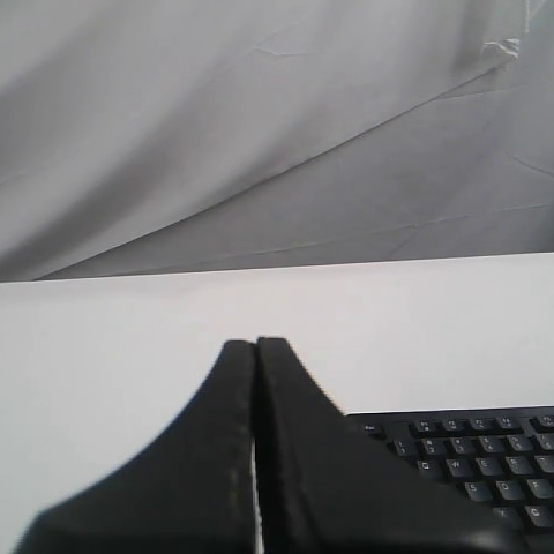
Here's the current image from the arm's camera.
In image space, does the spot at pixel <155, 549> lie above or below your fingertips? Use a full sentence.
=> In the shot, the spot at pixel <155, 549> is below the fingertips.
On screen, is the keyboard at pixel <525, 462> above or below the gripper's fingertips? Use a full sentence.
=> The keyboard at pixel <525, 462> appears below the gripper's fingertips in the photo.
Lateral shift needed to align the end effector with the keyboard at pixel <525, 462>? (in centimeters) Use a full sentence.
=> I need to move sideways to line up with the keyboard at pixel <525, 462>, and the move is 12.1 cm to the right.
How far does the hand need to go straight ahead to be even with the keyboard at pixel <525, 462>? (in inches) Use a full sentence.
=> The along-axis distance from the fingertips to the keyboard at pixel <525, 462> works out to 4.1 in.
